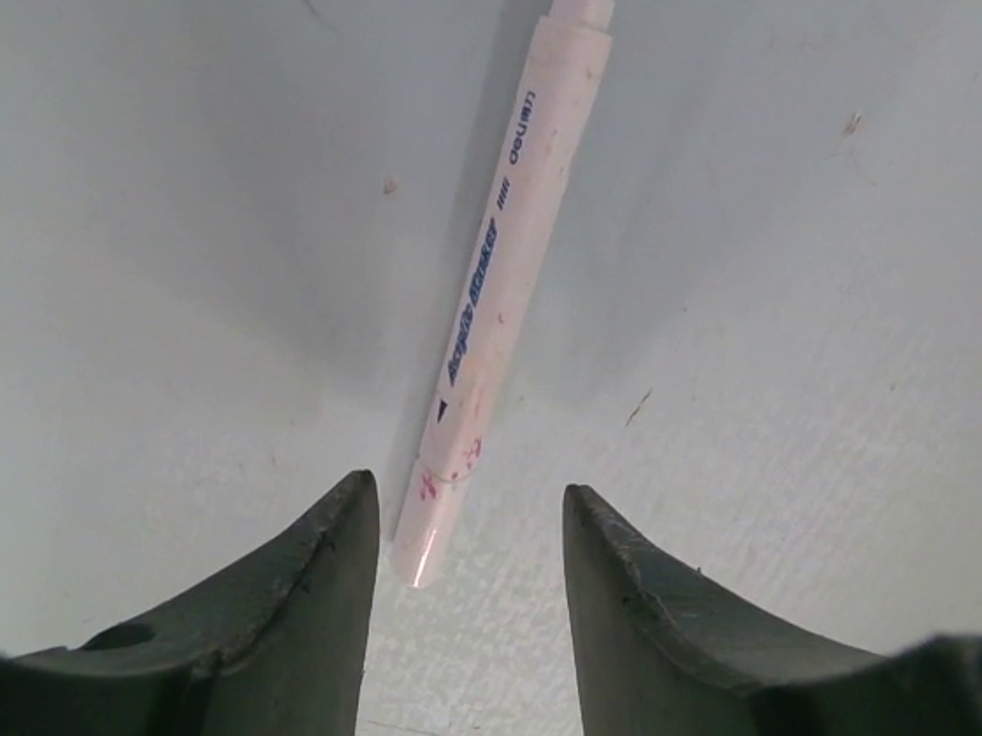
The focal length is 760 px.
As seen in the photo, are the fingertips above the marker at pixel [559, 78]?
No
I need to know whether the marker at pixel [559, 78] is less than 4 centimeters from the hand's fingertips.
No
